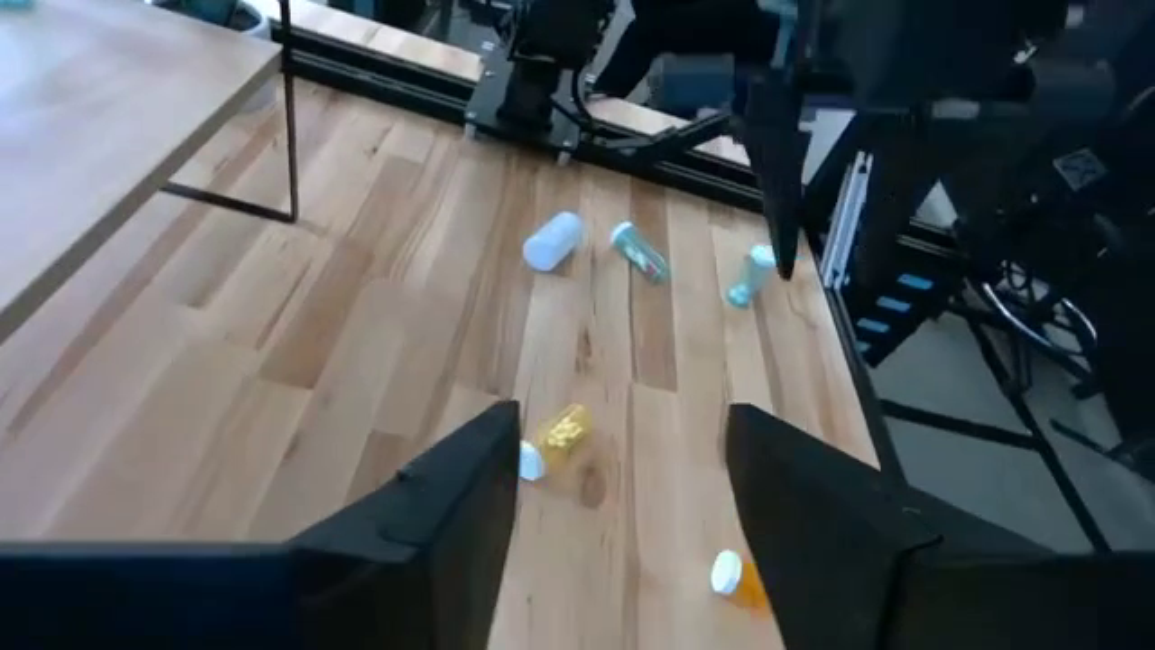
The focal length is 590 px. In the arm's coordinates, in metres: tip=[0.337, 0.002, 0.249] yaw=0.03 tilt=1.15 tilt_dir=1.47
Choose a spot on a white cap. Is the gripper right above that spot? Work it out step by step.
White cap: pixel (728, 562)
Spot straight below the gripper: below the picture
Offset right in the picture ≈ 0.156 m
Offset up in the picture ≈ 0.094 m
Picture right, in the arm's axes = (cos(yaw), sin(yaw)) = (cos(0.03), sin(0.03)) = (1.000, 0.030)
Picture up, in the arm's axes = (-sin(yaw), cos(yaw)) = (-0.030, 1.000)
Move = offset right × picture right + offset up × picture up = 0.156 × (1.000, 0.030) + 0.094 × (-0.030, 1.000) = (0.153, 0.099) m
Target = tip + move = (0.337, 0.002) + (0.153, 0.099) = (0.490, 0.101) m
Length of the move = √(0.153² + 0.099²) = 0.182 m
Lined up (within 0.02 m)? 0.182 ≥ 0.02, so no
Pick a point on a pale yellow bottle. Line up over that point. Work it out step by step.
Pale yellow bottle: pixel (563, 432)
Spot straight below the gripper: below the picture
Offset right in the picture ≈ 0.046 m
Offset up in the picture ≈ 0.176 m
Picture right, in the arm's axes = (cos(yaw), sin(yaw)) = (cos(0.03), sin(0.03)) = (1.000, 0.030)
Picture up, in the arm's axes = (-sin(yaw), cos(yaw)) = (-0.030, 1.000)
Move = offset right × picture right + offset up × picture up = 0.046 × (1.000, 0.030) + 0.176 × (-0.030, 1.000) = (0.041, 0.177) m
Target = tip + move = (0.337, 0.002) + (0.041, 0.177) = (0.378, 0.179) m
Length of the move = √(0.041² + 0.177²) = 0.182 m
Lined up before the move (within 0.02 m)? 0.182 ≥ 0.02, so no
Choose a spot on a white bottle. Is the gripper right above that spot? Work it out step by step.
White bottle: pixel (554, 241)
Spot straight below the gripper: below the picture
Offset right in the picture ≈ 0.027 m
Offset up in the picture ≈ 0.357 m
Picture right, in the arm's axes = (cos(yaw), sin(yaw)) = (cos(0.03), sin(0.03)) = (1.000, 0.030)
Picture up, in the arm's axes = (-sin(yaw), cos(yaw)) = (-0.030, 1.000)
Move = offset right × picture right + offset up × picture up = 0.027 × (1.000, 0.030) + 0.357 × (-0.030, 1.000) = (0.016, 0.358) m
Target = tip + move = (0.337, 0.002) + (0.016, 0.358) = (0.353, 0.360) m
Length of the move = √(0.016² + 0.358²) = 0.358 m
Lined up (within 0.02 m)? 0.358 ≥ 0.02, so no
